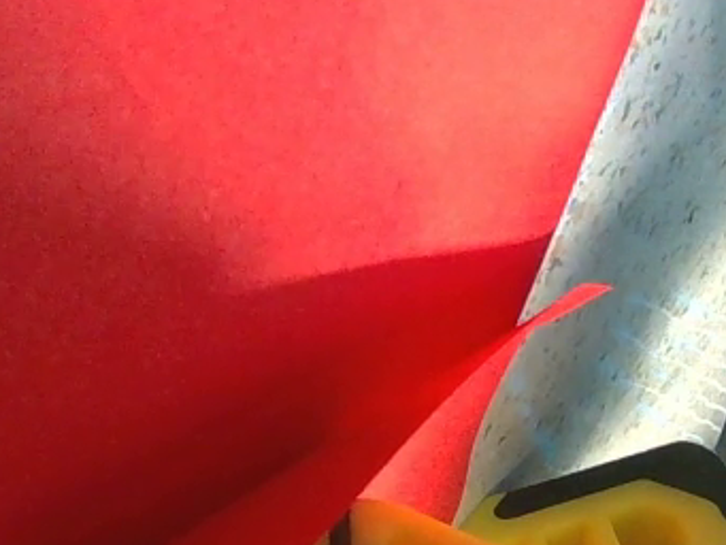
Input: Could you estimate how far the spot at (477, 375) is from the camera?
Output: 11.0cm
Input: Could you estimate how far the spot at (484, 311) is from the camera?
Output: 10.5cm
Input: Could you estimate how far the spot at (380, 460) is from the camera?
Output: 8.5cm
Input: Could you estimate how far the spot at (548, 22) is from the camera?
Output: 8.7cm
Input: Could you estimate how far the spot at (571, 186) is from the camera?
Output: 11.1cm
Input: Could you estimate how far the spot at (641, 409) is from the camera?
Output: 22.4cm
